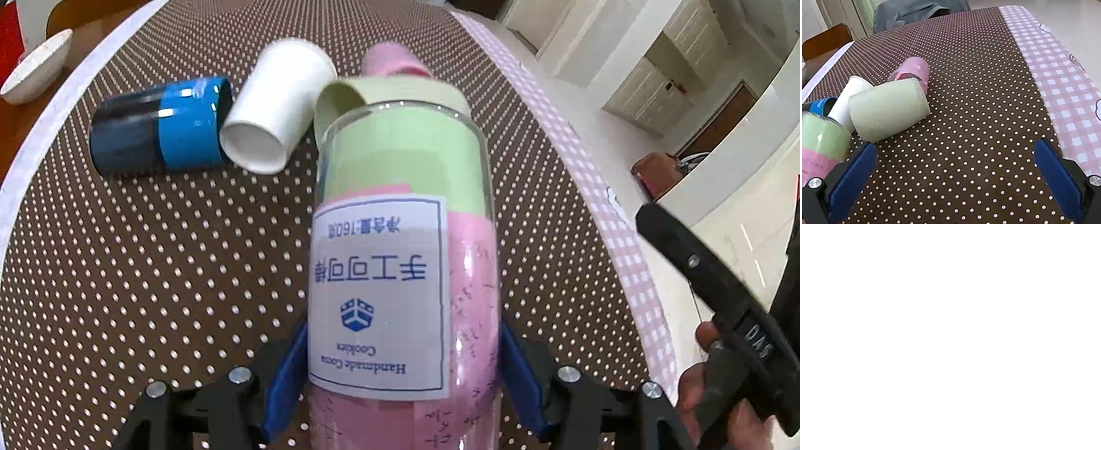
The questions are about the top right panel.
From the image, the width of the pale green cup seen at column 888, row 108 is estimated at 7.2 cm.
The photo places the pale green cup seen at column 888, row 108 at a depth of 24.4 cm.
From the lens, the grey cover seen at column 920, row 5 is about 89.9 cm away.
